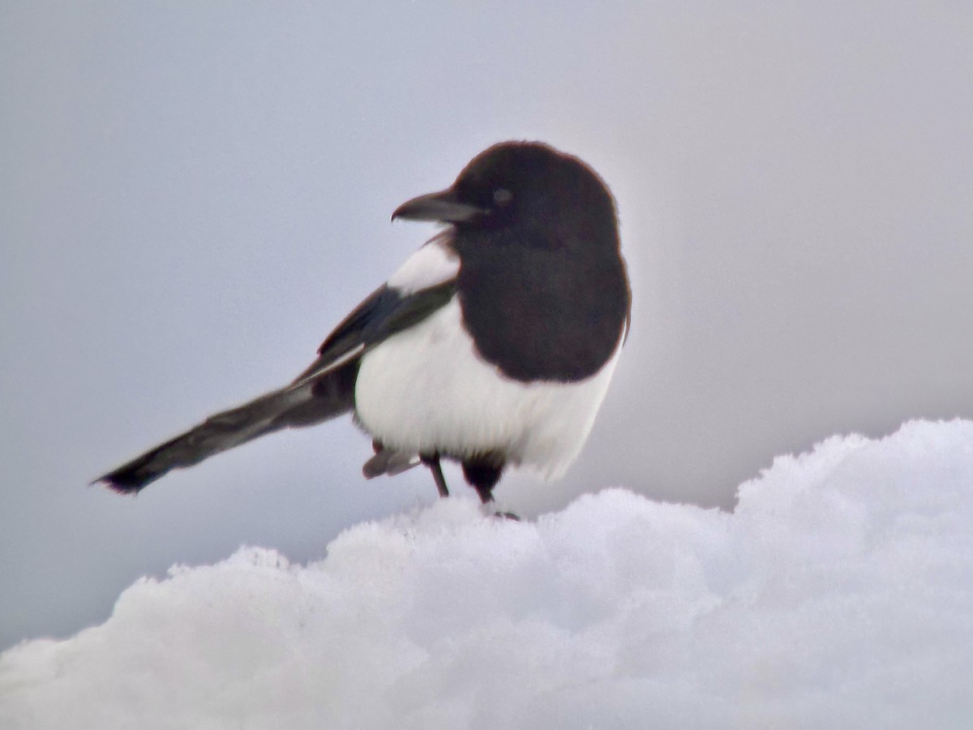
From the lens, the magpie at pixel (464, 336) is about 533 millimeters away.
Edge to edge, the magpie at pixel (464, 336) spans 107 millimeters.
